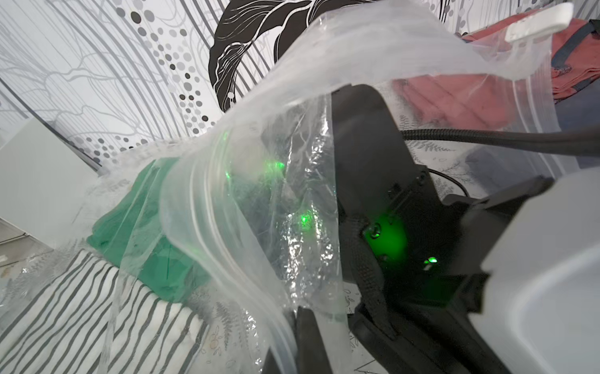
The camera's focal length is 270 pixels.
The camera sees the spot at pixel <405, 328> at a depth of 12.3 centimeters.
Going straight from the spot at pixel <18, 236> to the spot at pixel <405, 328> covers 54.9 centimeters.
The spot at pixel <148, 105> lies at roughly 51.0 centimeters from the camera.
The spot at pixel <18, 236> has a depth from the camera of 40.1 centimeters.
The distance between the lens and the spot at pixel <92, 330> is 33.1 centimeters.
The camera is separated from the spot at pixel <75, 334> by 33.4 centimeters.
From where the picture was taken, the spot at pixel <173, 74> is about 48.2 centimeters away.
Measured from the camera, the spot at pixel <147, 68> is 46.7 centimeters away.
